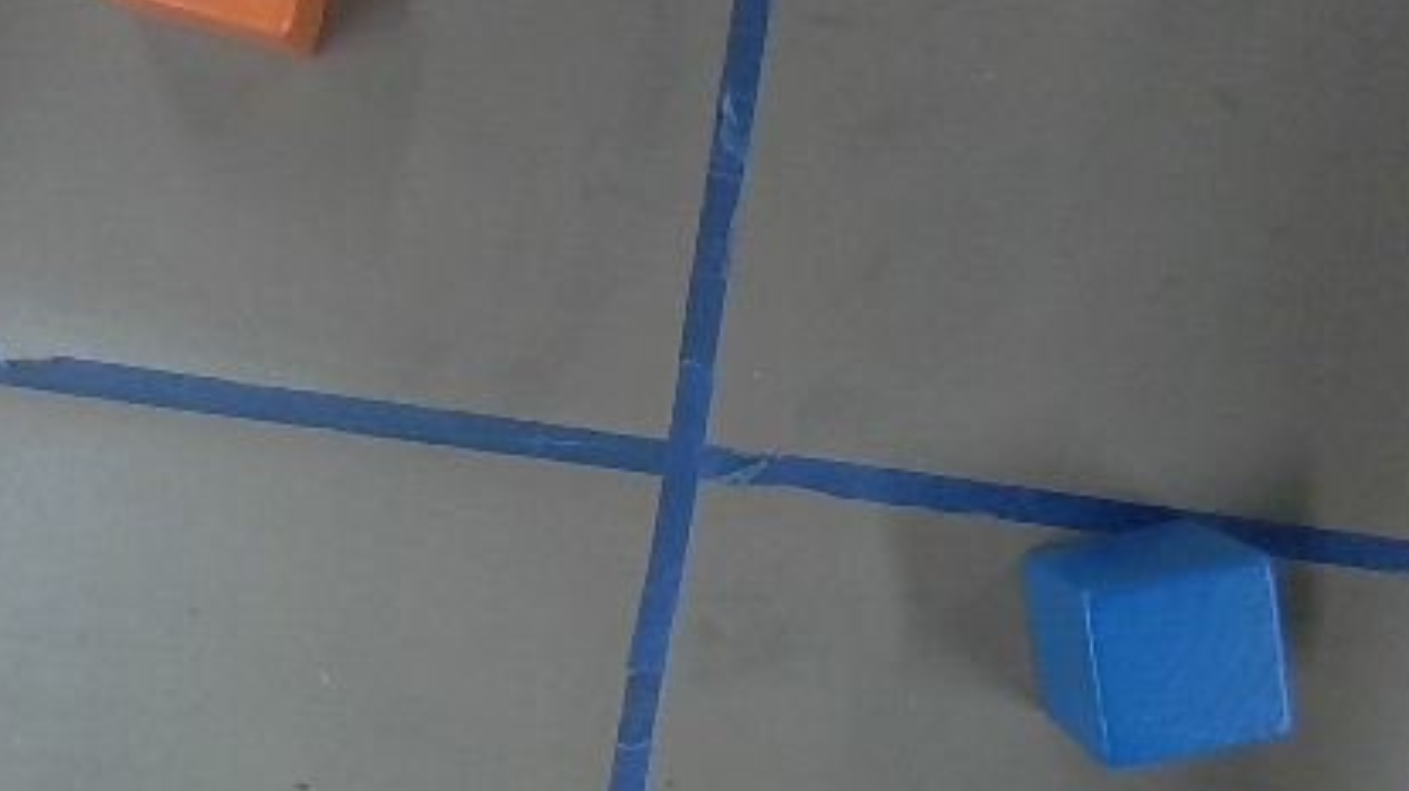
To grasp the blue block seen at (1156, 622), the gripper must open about 6.5 cm.
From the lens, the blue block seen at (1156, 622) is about 39.9 cm away.
